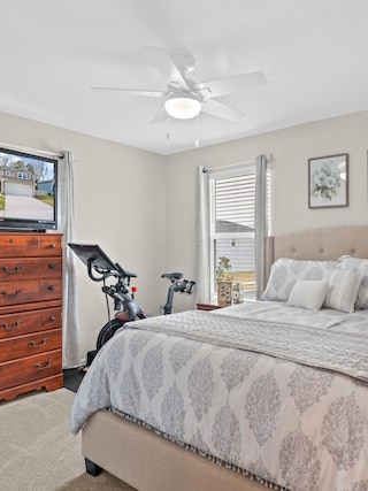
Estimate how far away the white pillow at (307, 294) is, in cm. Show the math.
Edge pixels: (289, 294), (326, 294)
True size: about 30.7 cm
Apparent size = 326 - 289 = 37 px
Focal length: about 370 px
Distance from the camera = focal length * true size / apparent size = 370 * 30.7 / 37 = 307.0 cm
